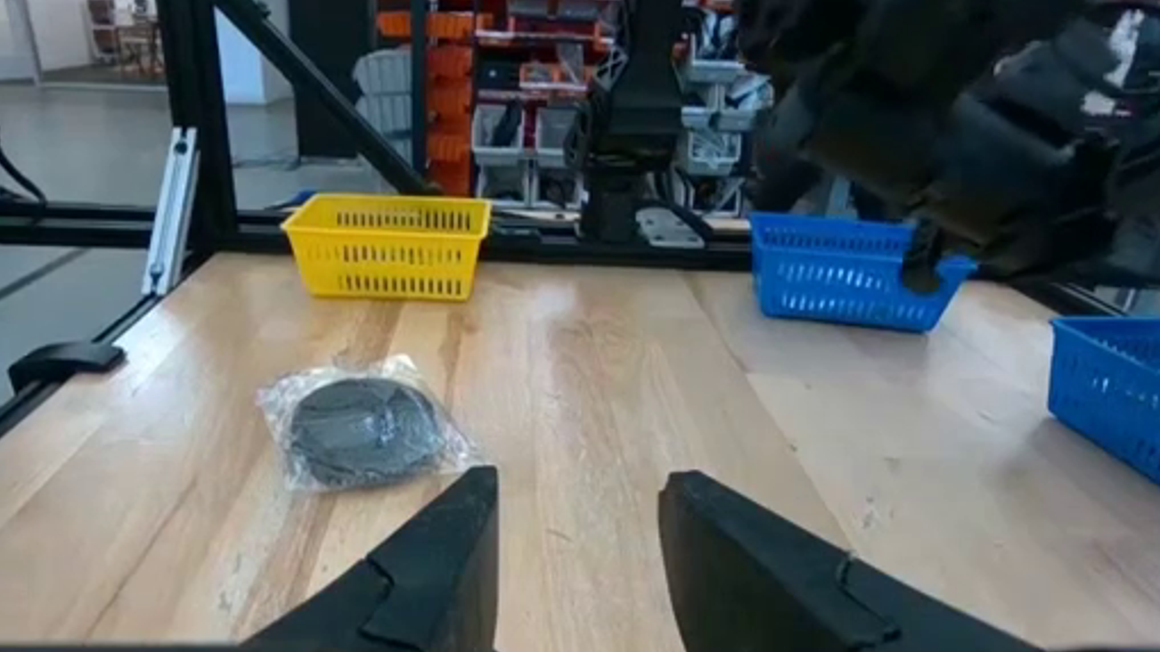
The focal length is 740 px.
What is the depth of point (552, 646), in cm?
27.6
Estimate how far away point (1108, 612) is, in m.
0.303
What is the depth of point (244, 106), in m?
4.451
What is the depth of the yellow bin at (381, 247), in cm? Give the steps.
True size ≈ 13.9 cm
Opposite edges: (292, 243), (476, 250)
Apparent size = √((476 − 292)² + (250 − 243)²) = 184 px
Depth = focal length × true size ÷ apparent size = 740 × 13.9 ÷ 184 = 55.9 cm
